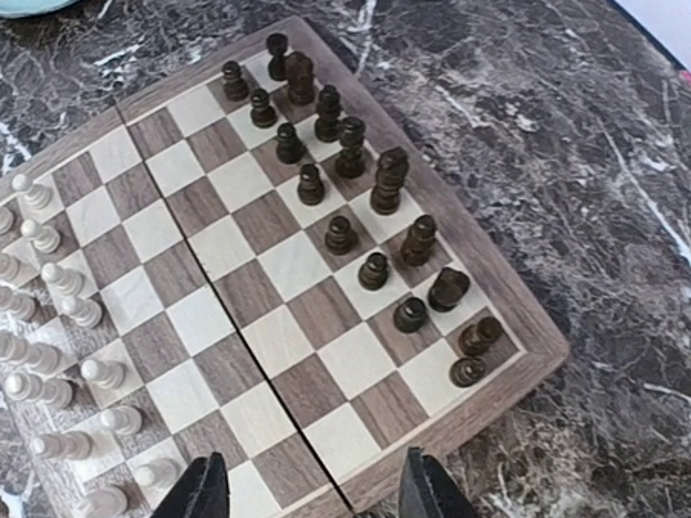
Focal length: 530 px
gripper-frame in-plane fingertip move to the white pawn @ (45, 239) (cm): 16 left; 5 down
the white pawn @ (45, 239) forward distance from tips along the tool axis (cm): 19
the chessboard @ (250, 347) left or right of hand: left
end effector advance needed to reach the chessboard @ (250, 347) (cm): 15
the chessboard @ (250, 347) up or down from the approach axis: down
